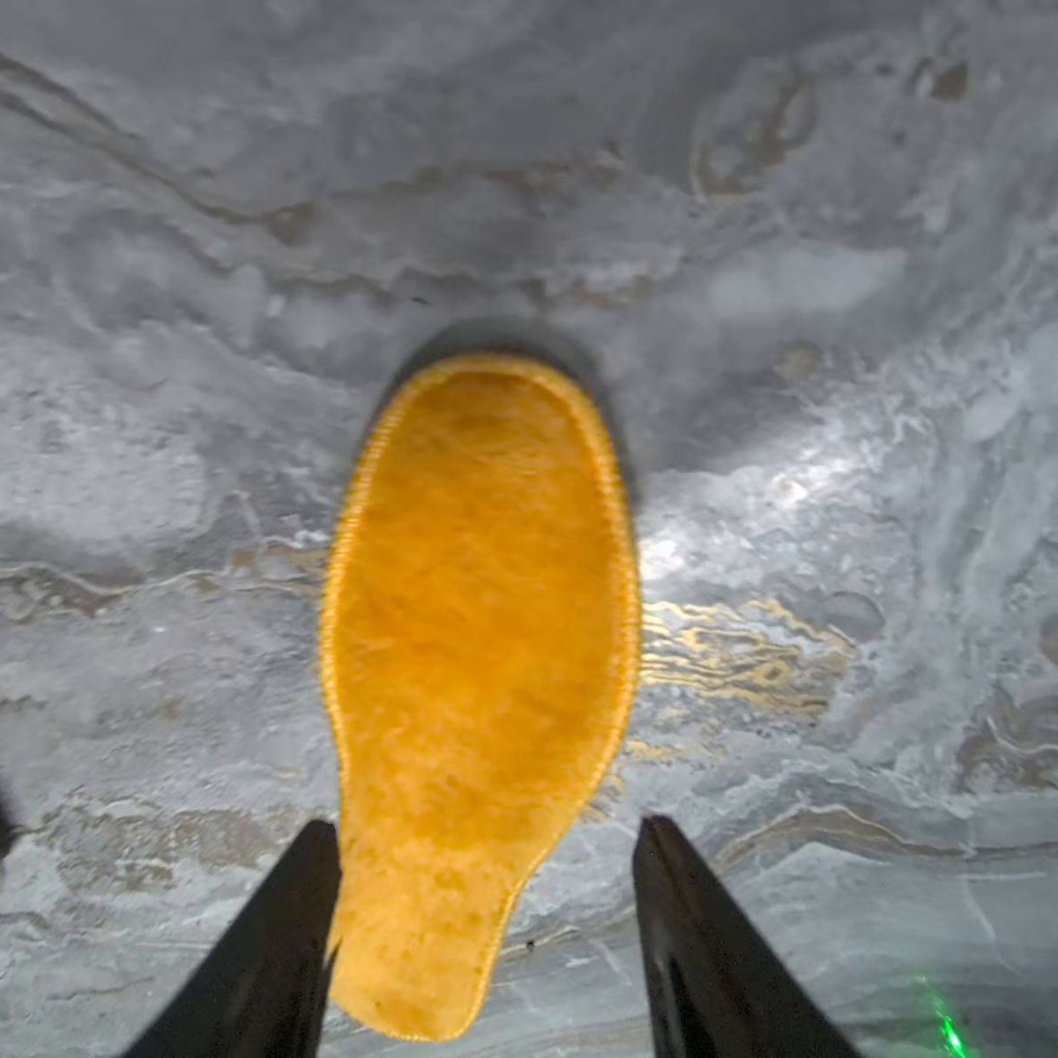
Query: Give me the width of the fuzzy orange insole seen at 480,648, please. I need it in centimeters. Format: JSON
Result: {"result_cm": 8}
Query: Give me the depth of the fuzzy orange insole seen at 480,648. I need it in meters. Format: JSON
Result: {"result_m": 0.14}
